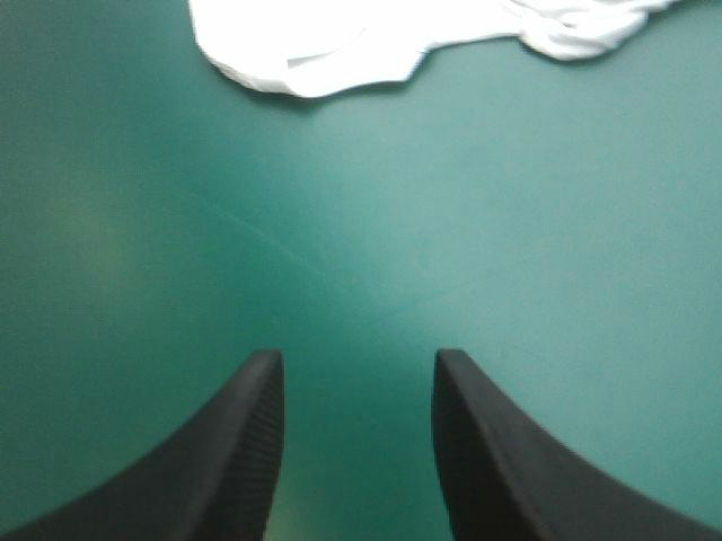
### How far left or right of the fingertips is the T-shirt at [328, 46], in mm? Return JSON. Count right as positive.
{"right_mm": -15}

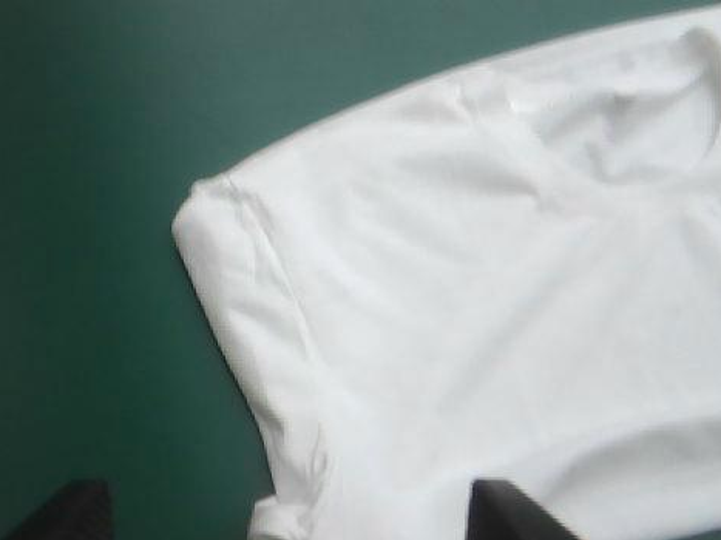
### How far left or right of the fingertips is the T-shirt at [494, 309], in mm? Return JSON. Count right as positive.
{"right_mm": 114}

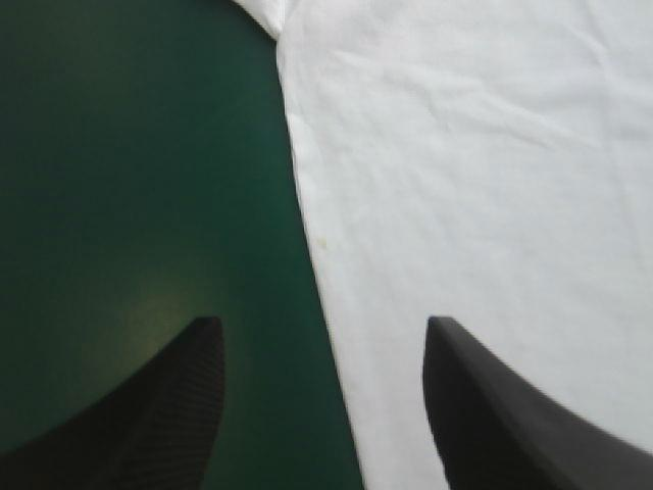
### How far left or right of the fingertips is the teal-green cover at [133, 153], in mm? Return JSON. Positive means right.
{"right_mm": -96}

